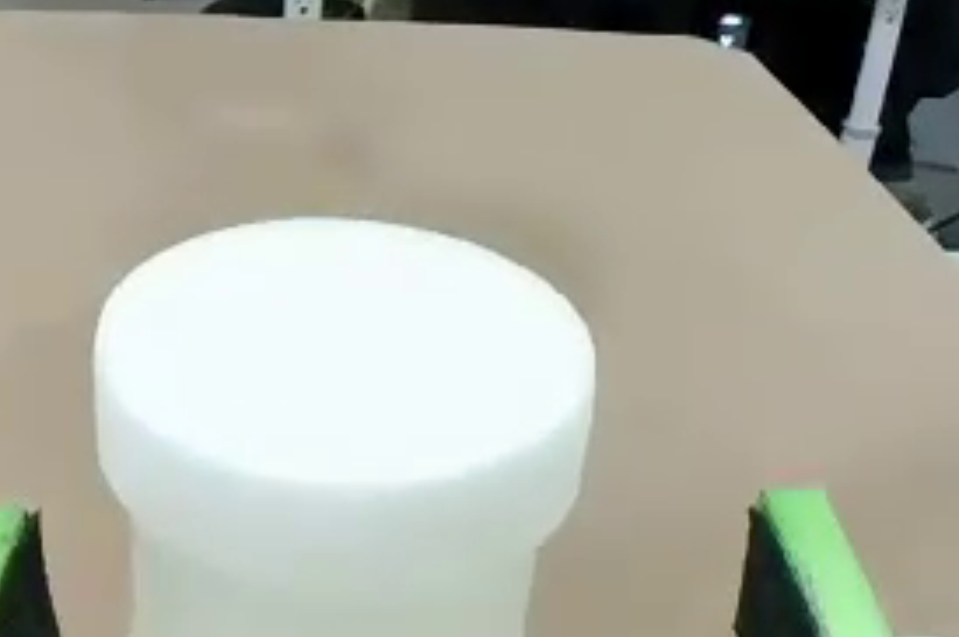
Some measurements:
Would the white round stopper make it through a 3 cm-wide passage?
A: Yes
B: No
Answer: B
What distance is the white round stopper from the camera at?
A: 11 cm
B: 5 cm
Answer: A
